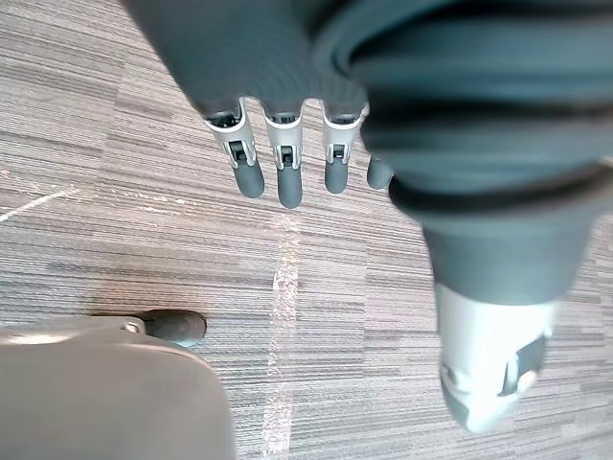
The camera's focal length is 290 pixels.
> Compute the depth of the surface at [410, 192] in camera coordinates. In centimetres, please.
6.6 cm
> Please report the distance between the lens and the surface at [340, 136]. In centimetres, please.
14.2 cm
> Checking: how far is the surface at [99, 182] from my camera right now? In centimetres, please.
48.8 cm
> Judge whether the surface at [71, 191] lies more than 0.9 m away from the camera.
no
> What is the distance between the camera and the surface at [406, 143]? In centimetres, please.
5.5 cm
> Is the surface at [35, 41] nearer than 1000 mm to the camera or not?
yes
